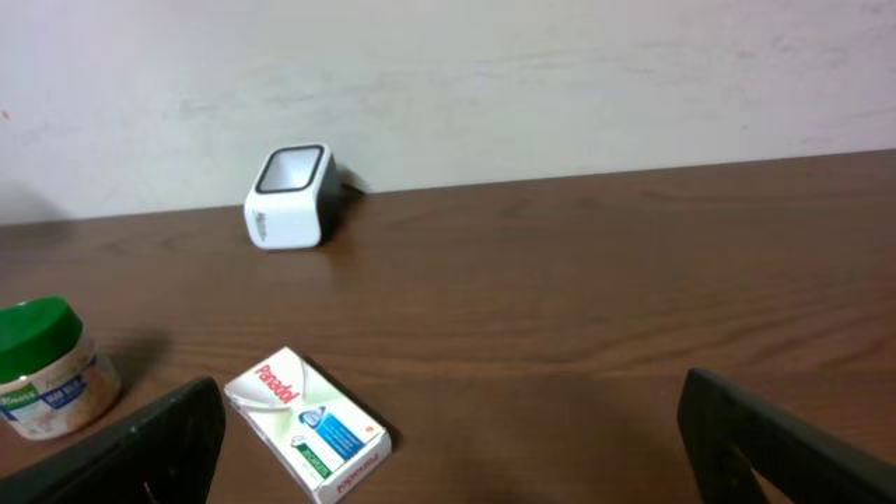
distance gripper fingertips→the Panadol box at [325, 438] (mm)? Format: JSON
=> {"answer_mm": 196}
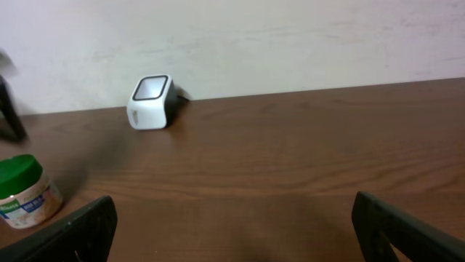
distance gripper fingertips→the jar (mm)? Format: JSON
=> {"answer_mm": 338}
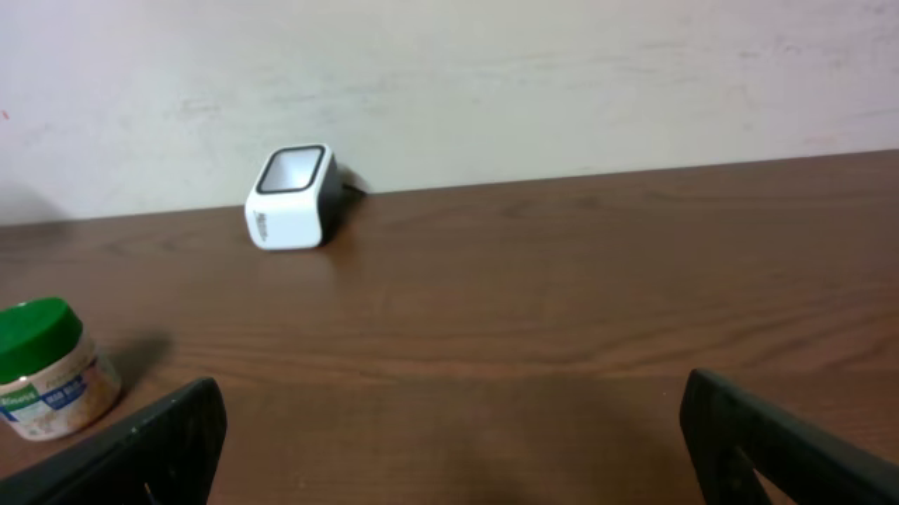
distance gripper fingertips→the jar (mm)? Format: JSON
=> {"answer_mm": 338}
